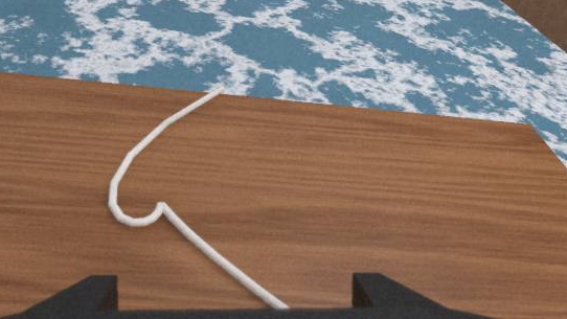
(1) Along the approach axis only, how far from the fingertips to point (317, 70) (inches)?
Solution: 9.0in
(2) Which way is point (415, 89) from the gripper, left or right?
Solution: Right
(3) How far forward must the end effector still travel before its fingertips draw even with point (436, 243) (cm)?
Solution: 9.2cm
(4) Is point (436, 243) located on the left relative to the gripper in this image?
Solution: No
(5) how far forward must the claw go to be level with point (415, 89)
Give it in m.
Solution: 0.225m
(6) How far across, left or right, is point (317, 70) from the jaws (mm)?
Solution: Right: 57mm
